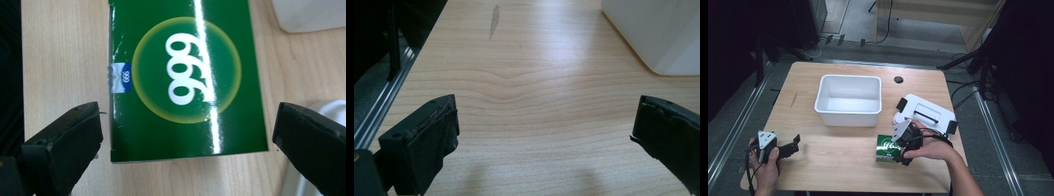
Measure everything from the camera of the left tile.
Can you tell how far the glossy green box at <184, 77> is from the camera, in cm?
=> 8.7 centimetres.
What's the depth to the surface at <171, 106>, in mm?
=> 85 millimetres.
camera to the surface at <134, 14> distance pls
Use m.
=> 0.091 metres.
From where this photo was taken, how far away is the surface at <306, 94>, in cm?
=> 16.6 centimetres.
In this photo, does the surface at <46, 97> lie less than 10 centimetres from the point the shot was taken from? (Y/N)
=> N.
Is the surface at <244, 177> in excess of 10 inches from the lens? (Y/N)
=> N.
